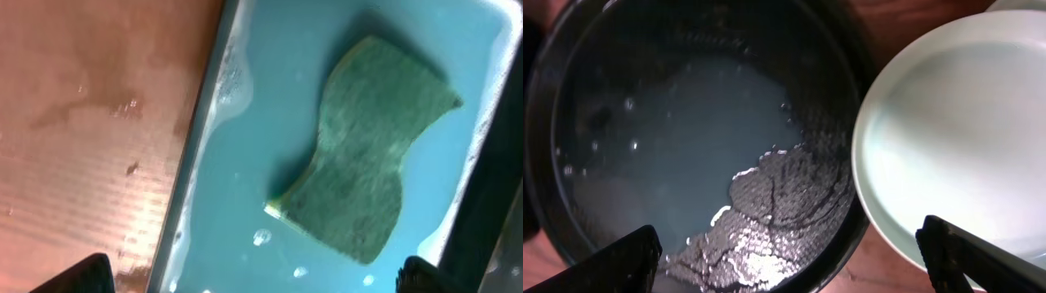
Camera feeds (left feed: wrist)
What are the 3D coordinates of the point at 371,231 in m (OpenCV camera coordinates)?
(0.063, 0.049, 0.216)

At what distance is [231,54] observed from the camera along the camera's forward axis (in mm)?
217

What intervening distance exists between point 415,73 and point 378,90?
2.2 cm

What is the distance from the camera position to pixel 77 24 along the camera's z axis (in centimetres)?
21.0

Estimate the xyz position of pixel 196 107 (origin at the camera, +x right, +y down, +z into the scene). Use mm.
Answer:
(-39, -23, 221)

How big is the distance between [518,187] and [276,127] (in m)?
0.14

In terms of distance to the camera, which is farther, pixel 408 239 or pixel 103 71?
pixel 408 239

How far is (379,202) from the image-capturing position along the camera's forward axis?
0.21 metres

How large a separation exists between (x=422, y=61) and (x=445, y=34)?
21mm

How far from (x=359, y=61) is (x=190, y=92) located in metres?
0.10

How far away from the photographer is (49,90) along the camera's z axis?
21.4 centimetres

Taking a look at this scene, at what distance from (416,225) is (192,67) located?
17.6 centimetres

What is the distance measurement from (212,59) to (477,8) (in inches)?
6.42

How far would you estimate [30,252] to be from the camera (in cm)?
22.9

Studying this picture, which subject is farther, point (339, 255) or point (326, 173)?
point (339, 255)

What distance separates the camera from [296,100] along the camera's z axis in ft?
0.74

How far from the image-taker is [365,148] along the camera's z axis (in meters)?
0.21

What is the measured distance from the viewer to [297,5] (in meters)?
0.22

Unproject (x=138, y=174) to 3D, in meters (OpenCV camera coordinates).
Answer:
(-0.075, 0.017, 0.228)

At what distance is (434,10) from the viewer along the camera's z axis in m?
0.22

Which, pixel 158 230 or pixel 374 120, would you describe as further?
pixel 158 230
